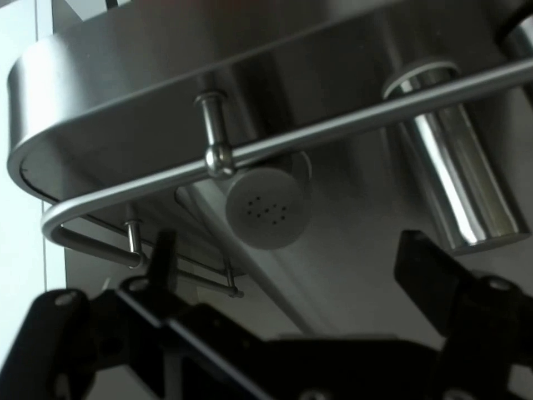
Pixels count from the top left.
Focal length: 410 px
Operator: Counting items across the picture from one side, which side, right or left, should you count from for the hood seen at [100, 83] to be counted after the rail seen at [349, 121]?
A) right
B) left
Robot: A
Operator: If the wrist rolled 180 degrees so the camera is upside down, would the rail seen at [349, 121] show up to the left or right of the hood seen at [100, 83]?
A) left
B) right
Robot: A
